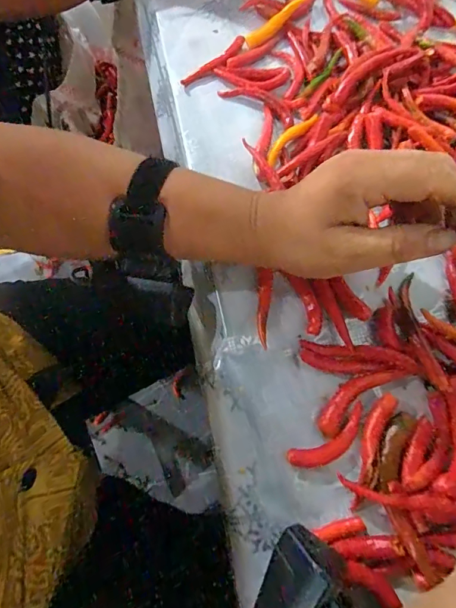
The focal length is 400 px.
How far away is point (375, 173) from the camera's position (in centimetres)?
20.1

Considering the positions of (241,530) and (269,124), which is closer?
(241,530)

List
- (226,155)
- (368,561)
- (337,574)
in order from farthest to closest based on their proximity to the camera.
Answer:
1. (226,155)
2. (368,561)
3. (337,574)

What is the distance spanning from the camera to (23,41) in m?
0.481

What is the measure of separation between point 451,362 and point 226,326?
0.469 feet

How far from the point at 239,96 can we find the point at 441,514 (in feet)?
1.061

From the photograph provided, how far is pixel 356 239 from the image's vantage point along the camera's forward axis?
0.702 ft

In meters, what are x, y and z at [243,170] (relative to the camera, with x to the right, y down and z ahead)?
(0.011, -0.107, 0.306)

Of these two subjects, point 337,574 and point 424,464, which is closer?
point 337,574

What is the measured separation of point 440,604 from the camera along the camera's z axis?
204mm

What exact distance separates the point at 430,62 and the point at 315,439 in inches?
12.98

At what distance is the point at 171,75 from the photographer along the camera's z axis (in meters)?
0.331

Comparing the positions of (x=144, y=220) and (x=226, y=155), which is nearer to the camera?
(x=144, y=220)

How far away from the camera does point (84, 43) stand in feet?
1.845

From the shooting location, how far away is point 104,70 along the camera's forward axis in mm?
642

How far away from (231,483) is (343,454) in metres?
0.070

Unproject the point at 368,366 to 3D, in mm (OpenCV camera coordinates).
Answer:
(90, 38, 279)

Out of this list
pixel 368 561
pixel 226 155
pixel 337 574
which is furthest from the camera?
pixel 226 155

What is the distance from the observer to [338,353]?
0.280 meters

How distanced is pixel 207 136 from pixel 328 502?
0.271 metres

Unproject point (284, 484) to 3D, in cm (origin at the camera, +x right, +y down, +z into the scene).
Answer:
(3.2, 10.4, 26.0)

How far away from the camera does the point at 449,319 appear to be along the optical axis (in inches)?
11.49

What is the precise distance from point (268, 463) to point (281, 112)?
26.3 cm
